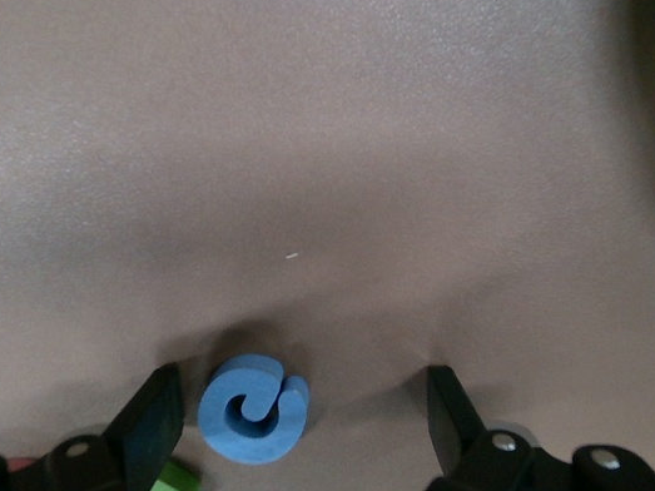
The real width of the blue curled letter is roughly 3.0 centimetres.
The blue curled letter has a depth from the camera of 14.1 centimetres.
